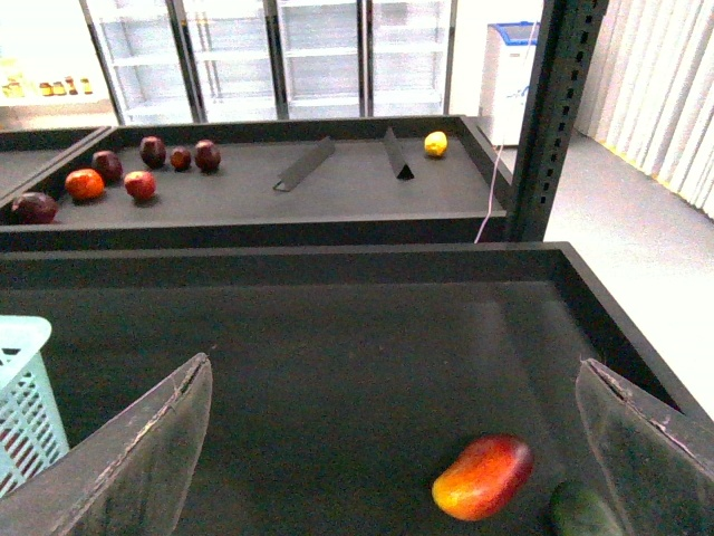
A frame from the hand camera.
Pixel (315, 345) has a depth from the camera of 27.1 inches.
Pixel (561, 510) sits 17.0 inches from the camera.
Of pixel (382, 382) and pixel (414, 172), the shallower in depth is pixel (382, 382).
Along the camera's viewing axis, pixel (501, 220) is 34.7 inches out.
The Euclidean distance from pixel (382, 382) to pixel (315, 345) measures 5.0 inches.
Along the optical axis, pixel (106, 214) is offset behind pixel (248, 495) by 23.2 inches.
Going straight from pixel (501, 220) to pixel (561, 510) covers 22.4 inches.
